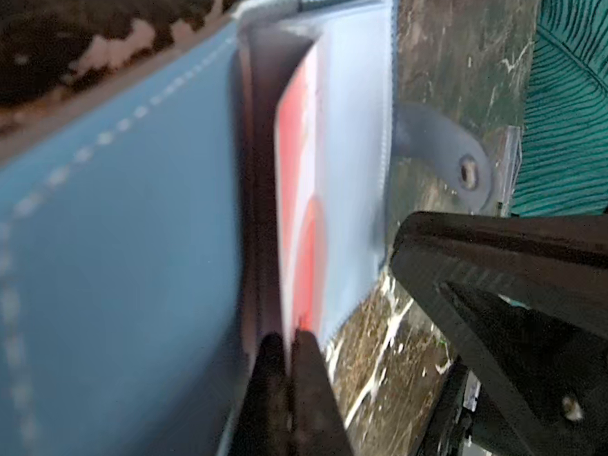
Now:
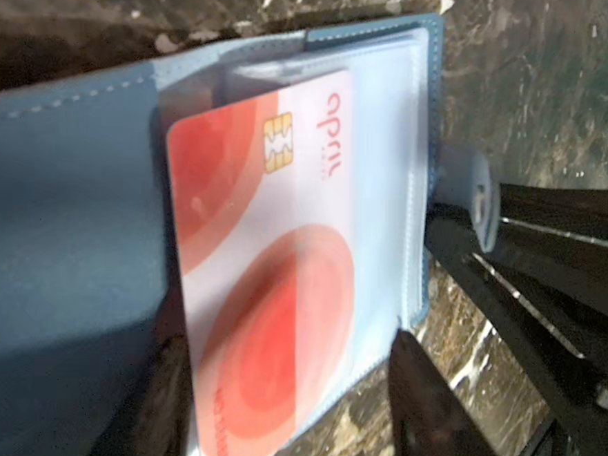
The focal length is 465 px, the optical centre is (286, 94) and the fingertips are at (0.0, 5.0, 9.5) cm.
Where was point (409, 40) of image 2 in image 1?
[378, 4]
